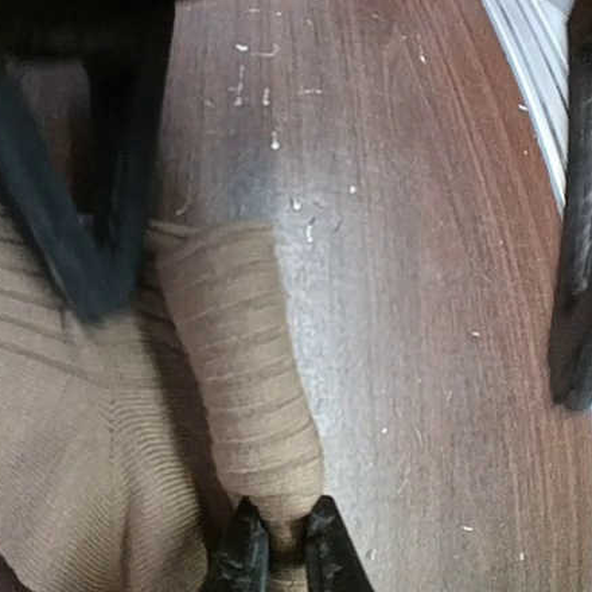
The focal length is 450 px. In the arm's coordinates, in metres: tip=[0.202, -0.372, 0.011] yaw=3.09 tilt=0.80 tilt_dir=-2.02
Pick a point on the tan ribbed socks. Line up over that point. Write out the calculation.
Tan ribbed socks: at (2, 405)
Spot straight below the gripper: (286, 517)
Error right in the image ≈ -0.063 m
Error up in the image ≈ 0.022 m
Image right, in the arm's axes = (cos(yaw), sin(yaw)) = (cos(3.09), sin(3.09)) = (-0.999, 0.052)
Image up, in the arm's axes = (-sin(yaw), cos(yaw)) = (-0.052, -0.999)
Move = error right * image right + error up * image up = -0.063 * (-0.999, 0.052) + 0.022 * (-0.052, -0.999) = (0.062, -0.025) m
Target = tip + move = (0.202, -0.372) + (0.062, -0.025) = (0.264, -0.397) m
Distance to move = sqrt(0.062^2 + (-0.025)^2) = 0.067 m
Lined up before moving (within 0.02 m)? 0.067 >= 0.02, so no
